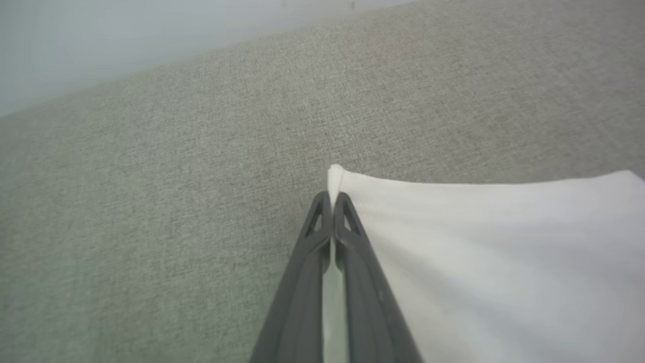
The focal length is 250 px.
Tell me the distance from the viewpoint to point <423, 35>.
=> 6.7 inches
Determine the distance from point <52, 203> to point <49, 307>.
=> 2.1 inches
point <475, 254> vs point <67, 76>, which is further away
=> Point <67, 76>
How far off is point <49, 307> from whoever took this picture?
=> 3.9 inches
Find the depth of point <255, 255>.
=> 4.1 inches
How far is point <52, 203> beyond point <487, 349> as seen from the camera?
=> 1.6 inches
